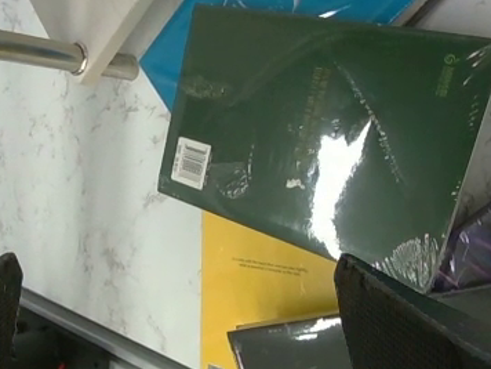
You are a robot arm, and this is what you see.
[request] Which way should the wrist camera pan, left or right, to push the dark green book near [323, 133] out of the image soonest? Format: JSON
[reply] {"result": "left"}
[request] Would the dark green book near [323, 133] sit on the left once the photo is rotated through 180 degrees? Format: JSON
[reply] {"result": "yes"}
